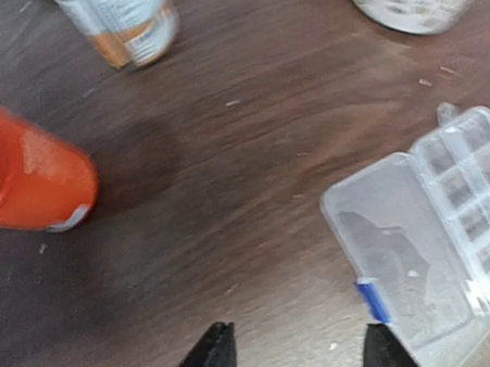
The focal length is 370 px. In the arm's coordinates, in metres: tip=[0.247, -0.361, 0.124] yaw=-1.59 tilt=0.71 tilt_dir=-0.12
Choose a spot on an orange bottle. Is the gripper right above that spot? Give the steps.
Orange bottle: pixel (4, 168)
Where the gripper would land: (283, 297)
Error right in the image ≈ -0.120 m
Error up in the image ≈ 0.051 m
Image right, in the arm's axes = (cos(yaw), sin(yaw)) = (cos(-1.59), sin(-1.59)) = (-0.019, -1.000)
Image up, in the arm's axes = (-sin(yaw), cos(yaw)) = (1.000, -0.019)
Move = error right · image right + error up · image up = -0.120 · (-0.019, -1.000) + 0.051 · (1.000, -0.019) = (0.053, 0.119) m
Target = tip + move = (0.247, -0.361) + (0.053, 0.119) = (0.300, -0.242) m
Distance to move = √(0.053² + 0.119²) = 0.130 m
Lined up (within 0.02 m)? 0.130 ≥ 0.02, so no
